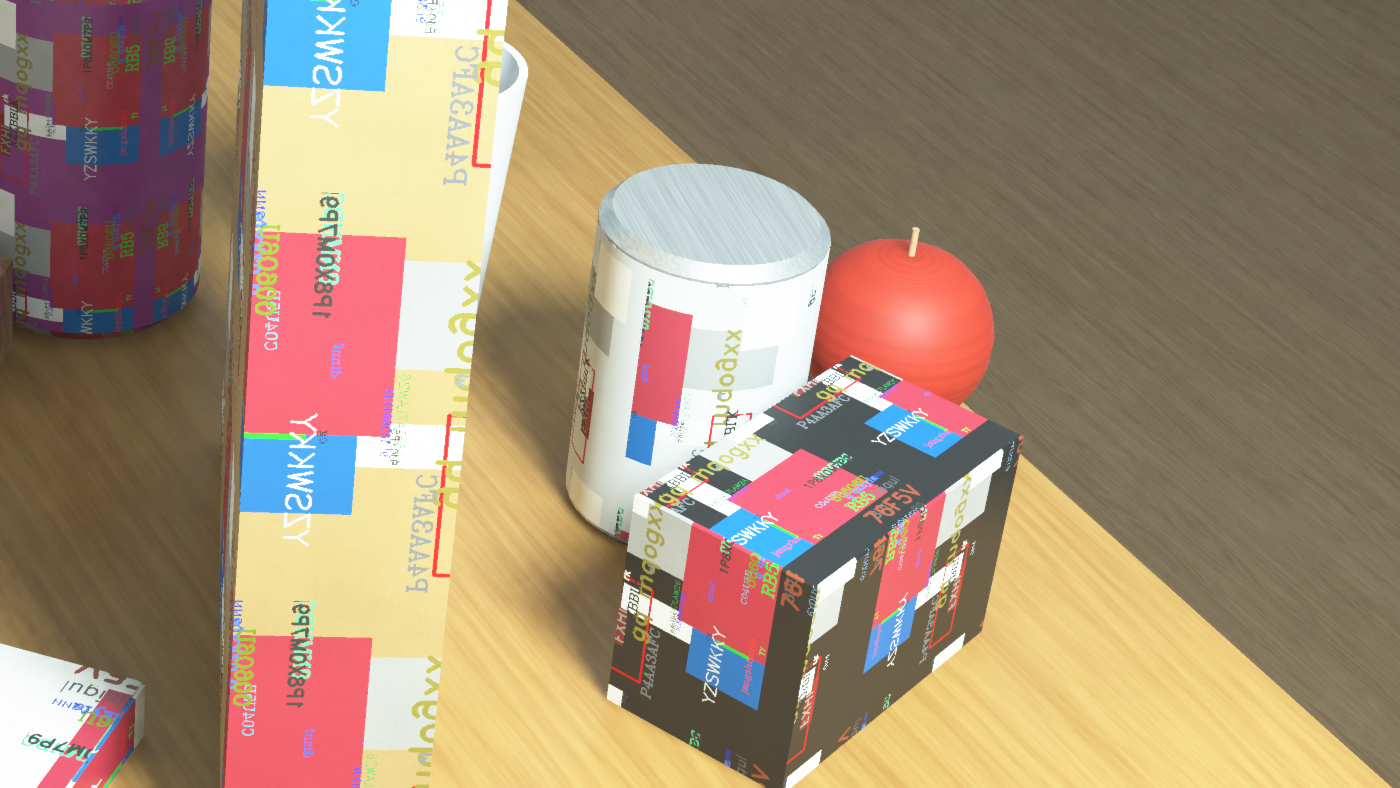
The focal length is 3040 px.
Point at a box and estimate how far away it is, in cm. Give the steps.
Position in the image: (810, 570)
Edge pixels: (628, 710), (985, 418)
Apparent size = √((985 - 628)² + (710 - 418)²) = 461 px
Actual size ≈ 14.2 cm
Depth = focal length × actual size / apparent size = 3040 × 14.2 / 461 = 93.6 cm
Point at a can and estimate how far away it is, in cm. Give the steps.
Position in the image: (688, 325)
Edge pixels: (582, 344), (808, 372)
Apparent size = √((808 - 582)² + (372 - 344)²) = 228 px
Actual size ≈ 7.2 cm
Depth = focal length × actual size / apparent size = 3040 × 7.2 / 228 = 96.0 cm
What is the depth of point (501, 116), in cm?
102.2
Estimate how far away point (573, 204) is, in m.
1.182
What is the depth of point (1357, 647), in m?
2.334
